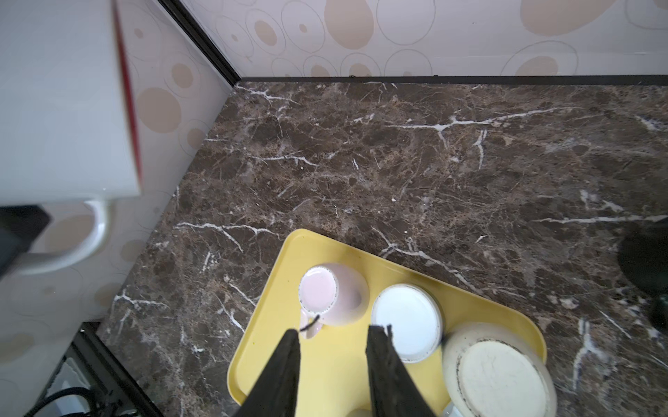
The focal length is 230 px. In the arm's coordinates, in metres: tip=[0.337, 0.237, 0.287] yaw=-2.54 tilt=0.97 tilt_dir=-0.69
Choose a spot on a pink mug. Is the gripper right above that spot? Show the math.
Pink mug: at (332, 285)
Spot straight below the gripper: (393, 332)
Gap right in the picture ≈ -0.064 m
Gap up in the picture ≈ 0.046 m
Picture right, in the arm's axes = (cos(yaw), sin(yaw)) = (cos(-2.54), sin(-2.54)) = (-0.824, -0.566)
Picture up, in the arm's axes = (-sin(yaw), cos(yaw)) = (0.566, -0.824)
Move = gap right × picture right + gap up × picture up = -0.064 × (-0.824, -0.566) + 0.046 × (0.566, -0.824) = (0.079, -0.002) m
Goal = tip + move = (0.337, 0.237) + (0.079, -0.002) = (0.416, 0.235) m
Length of the move = √(0.079² + (-0.002)²) = 0.079 m
Lined up (within 0.02 m)? 0.079 ≥ 0.02, so no
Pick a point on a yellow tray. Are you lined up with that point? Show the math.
Yellow tray: at (332, 393)
Spot straight below the gripper: (393, 332)
Gap right in the picture ≈ -0.107 m
Gap up in the picture ≈ -0.073 m
Picture right, in the arm's axes = (cos(yaw), sin(yaw)) = (cos(-2.54), sin(-2.54)) = (-0.824, -0.566)
Picture up, in the arm's axes = (-sin(yaw), cos(yaw)) = (0.566, -0.824)
Move = gap right × picture right + gap up × picture up = -0.107 × (-0.824, -0.566) + (-0.073) × (0.566, -0.824) = (0.047, 0.121) m
Goal = tip + move = (0.337, 0.237) + (0.047, 0.121) = (0.384, 0.358) m
Length of the move = √(0.047² + 0.121²) = 0.130 m
Lined up (within 0.02 m)? 0.130 ≥ 0.02, so no
